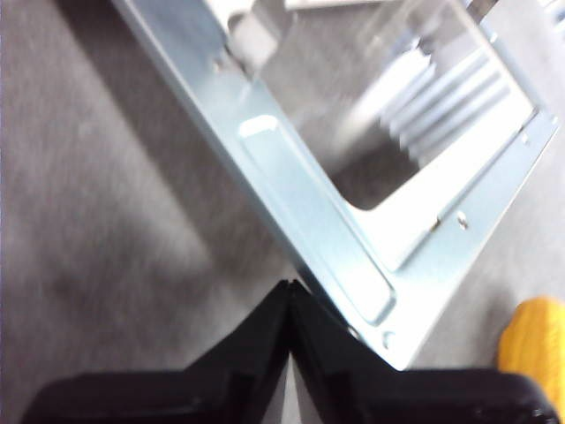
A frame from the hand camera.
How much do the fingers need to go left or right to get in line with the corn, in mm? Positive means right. 137
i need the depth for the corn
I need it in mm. 228
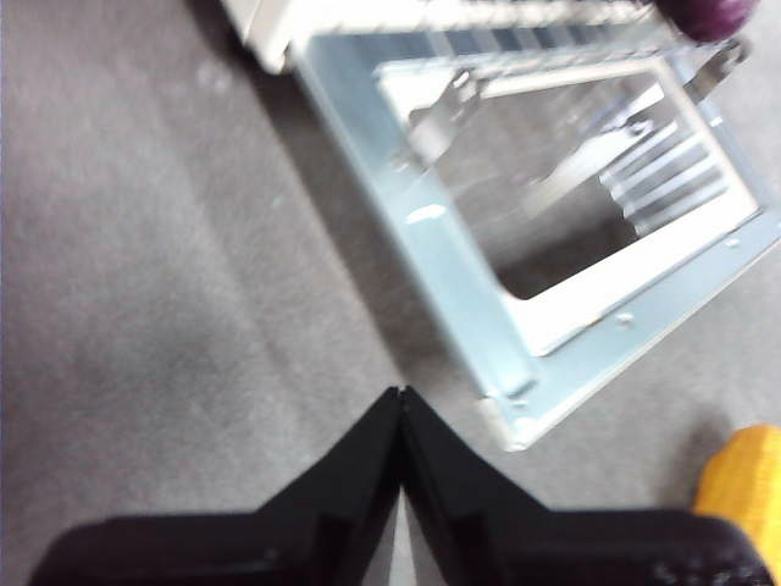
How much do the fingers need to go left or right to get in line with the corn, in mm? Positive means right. 157
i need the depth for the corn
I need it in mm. 260
